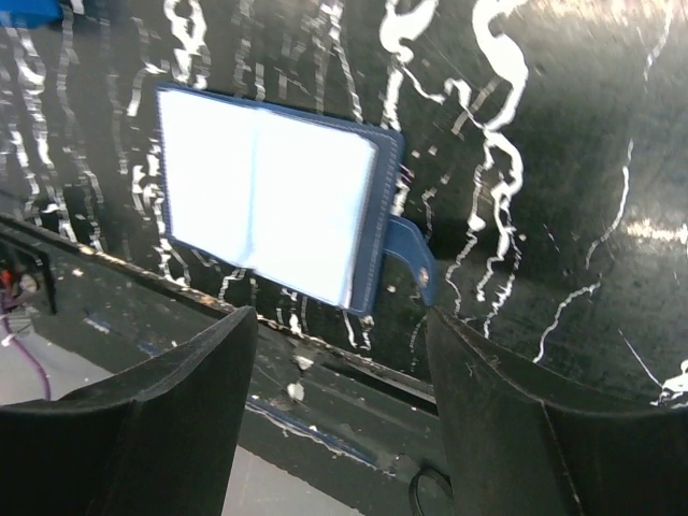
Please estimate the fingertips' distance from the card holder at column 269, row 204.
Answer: It measures 111 millimeters.
